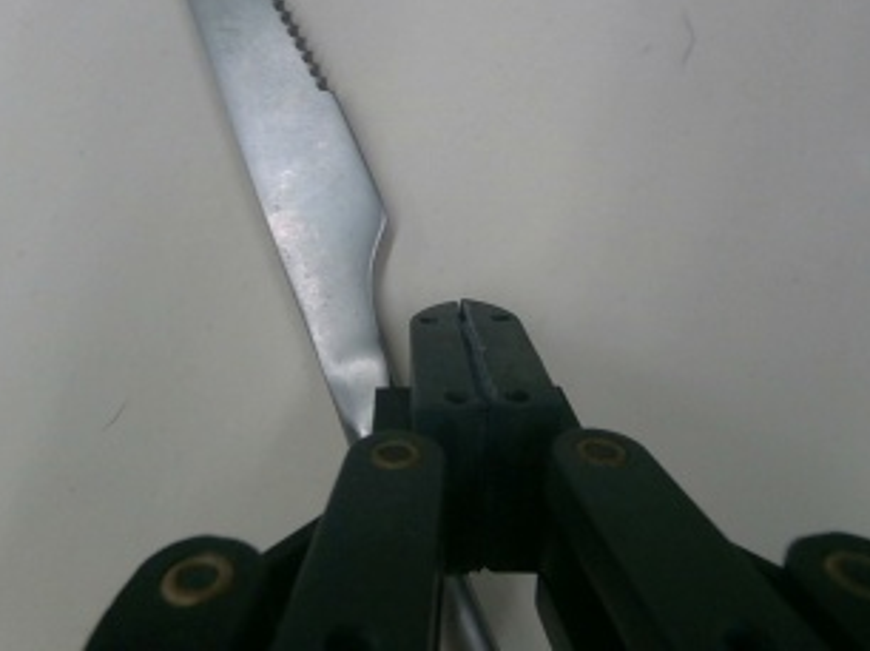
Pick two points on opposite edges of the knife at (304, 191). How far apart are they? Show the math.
True size ≈ 2.1 cm
Edges: (264, 206), (365, 169)
Apparent size = √((365 − 264)² + (206 − 169)²) = 108 px
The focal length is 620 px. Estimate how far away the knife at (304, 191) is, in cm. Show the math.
Depth = focal length × true size ÷ apparent size = 620 × 2.1 ÷ 108 = 12.1 cm
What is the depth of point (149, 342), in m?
0.115
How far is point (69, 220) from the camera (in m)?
0.118
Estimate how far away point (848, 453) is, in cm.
11.1
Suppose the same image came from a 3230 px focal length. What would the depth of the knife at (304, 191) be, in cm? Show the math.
Depth = focal length × true size ÷ apparent size = 3230 × 2.1 ÷ 108 = 62.8 cm
